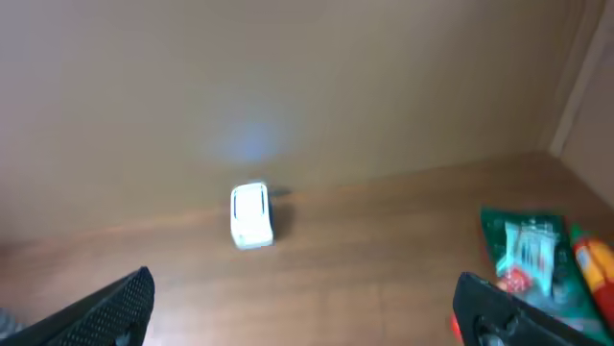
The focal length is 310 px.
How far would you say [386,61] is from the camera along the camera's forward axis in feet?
2.031

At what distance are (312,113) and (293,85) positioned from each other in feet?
0.258

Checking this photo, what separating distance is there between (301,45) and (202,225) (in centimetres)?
51.1

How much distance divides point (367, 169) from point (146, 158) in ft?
1.785

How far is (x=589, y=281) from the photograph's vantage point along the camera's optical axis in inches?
19.96

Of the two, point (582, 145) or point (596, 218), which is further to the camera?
point (582, 145)

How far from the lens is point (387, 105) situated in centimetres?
68.1

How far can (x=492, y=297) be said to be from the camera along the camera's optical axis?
7.6cm

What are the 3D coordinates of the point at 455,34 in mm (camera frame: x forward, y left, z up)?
(588, -288, 262)

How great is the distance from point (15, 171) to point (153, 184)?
32.3cm

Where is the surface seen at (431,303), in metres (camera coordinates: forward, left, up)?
(0.547, -0.225, -0.232)

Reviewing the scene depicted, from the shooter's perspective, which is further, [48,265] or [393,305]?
[48,265]

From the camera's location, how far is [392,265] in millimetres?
618

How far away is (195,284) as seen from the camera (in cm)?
67.6

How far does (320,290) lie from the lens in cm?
60.7

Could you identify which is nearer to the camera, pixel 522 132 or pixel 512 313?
pixel 512 313

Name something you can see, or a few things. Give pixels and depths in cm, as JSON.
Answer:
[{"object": "green packet", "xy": [528, 251], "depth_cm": 54.8}]

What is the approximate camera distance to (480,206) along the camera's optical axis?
68.5cm
